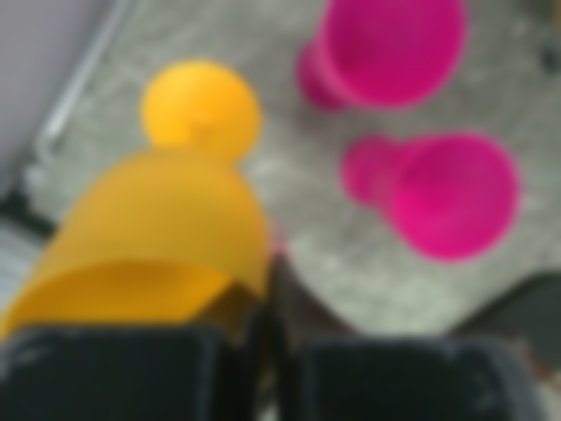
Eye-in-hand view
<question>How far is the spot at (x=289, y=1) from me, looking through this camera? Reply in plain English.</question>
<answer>It's roughly 35.4 centimeters from the lens.</answer>
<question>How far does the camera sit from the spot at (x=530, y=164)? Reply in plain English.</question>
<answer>40.5 centimeters, roughly.</answer>
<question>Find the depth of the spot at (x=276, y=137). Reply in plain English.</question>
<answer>Its depth is about 38.1 centimeters.</answer>
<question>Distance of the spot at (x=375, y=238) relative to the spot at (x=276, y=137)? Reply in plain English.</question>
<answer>15.6 centimeters</answer>
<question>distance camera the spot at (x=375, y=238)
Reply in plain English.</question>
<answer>That's 41.2 centimeters.</answer>
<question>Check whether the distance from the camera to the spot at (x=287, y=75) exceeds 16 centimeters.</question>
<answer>yes</answer>
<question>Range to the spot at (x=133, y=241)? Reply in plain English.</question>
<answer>Close to 9.5 centimeters.</answer>
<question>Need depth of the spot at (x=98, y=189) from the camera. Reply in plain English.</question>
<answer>Its depth is about 11.9 centimeters.</answer>
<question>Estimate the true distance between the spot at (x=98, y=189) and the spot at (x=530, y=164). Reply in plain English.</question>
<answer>Close to 44.2 centimeters.</answer>
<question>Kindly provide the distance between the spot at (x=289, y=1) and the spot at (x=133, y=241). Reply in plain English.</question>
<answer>The distance is about 33.7 centimeters.</answer>
